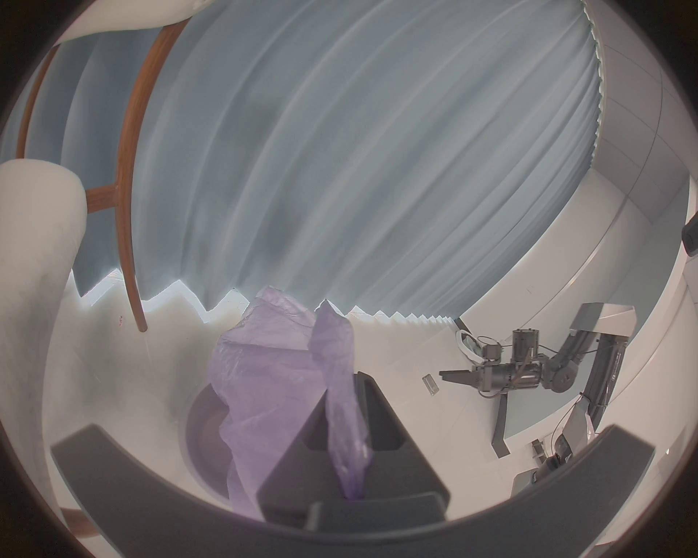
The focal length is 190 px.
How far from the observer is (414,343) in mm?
1183

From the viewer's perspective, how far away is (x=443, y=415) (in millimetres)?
810

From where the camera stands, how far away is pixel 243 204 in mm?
340

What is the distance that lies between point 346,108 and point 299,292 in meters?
0.619

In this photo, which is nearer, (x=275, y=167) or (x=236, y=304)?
(x=275, y=167)

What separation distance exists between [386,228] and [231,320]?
58.5cm

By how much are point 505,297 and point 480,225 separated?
1552mm

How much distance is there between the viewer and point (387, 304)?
1.097 m

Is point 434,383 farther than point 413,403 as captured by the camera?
Yes

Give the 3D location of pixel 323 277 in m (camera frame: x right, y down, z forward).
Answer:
(-0.091, -0.009, 0.680)

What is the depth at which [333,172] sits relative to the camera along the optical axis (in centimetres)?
39.1

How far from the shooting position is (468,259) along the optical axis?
1.073 meters

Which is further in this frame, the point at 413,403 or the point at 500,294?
the point at 500,294

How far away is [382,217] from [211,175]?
1.533 feet

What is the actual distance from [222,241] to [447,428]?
123.6 centimetres

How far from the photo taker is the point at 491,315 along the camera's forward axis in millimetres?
1866

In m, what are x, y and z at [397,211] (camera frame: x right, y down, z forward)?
(0.147, -0.204, 0.534)

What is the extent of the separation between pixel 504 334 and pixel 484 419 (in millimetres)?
1169

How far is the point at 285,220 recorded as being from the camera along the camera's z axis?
1.525ft

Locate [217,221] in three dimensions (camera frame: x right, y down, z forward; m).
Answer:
(-0.296, -0.133, 0.363)

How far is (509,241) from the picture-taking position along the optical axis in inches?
44.92

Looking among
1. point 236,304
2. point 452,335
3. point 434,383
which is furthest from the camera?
point 452,335

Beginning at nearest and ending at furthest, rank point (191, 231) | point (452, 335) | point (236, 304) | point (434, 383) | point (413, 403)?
point (191, 231) < point (236, 304) < point (413, 403) < point (434, 383) < point (452, 335)
